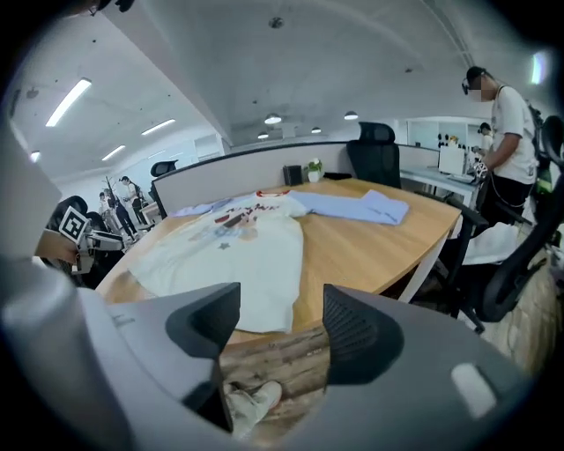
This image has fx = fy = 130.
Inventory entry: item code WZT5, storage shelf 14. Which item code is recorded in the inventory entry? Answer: WZT5
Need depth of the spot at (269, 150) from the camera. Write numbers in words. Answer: Seventy-eight centimetres.
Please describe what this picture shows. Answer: A wide-angle view past two dark gripper jaws shows a wooden table with a white printed T-shirt and a light blue garment or cloth on it, in an office-like room with chairs and several people in the background.
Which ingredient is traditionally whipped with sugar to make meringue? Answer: Egg whites.
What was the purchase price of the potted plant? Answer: The price of the plant cannot be determined from the photo.
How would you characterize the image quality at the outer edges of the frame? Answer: Distorted, with dark corners.
